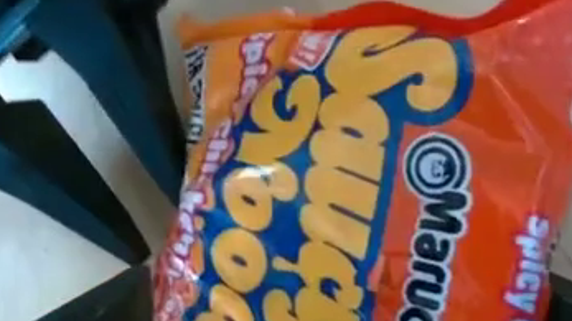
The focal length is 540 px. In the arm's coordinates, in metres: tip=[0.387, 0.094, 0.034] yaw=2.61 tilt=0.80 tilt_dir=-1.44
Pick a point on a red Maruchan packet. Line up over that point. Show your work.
Red Maruchan packet: at (394, 117)
Where the gripper would land: (325, 290)
Error right in the image ~ 0.022 m
Error up in the image ~ 0.028 m
Image right, in the arm's axes = (cos(yaw), sin(yaw)) = (cos(2.61), sin(2.61)) = (-0.862, 0.507)
Image up, in the arm's axes = (-sin(yaw), cos(yaw)) = (-0.507, -0.862)
Move = error right * image right + error up * image up = 0.022 * (-0.862, 0.507) + 0.028 * (-0.507, -0.862) = (-0.033, -0.013) m
Goal = tip + move = (0.387, 0.094) + (-0.033, -0.013) = (0.354, 0.081) m
Distance to move = sqrt((-0.033)**2 + (-0.013)**2) = 0.035 m
Lined up before the move (within 0.02 m)? 0.035 >= 0.02, so no
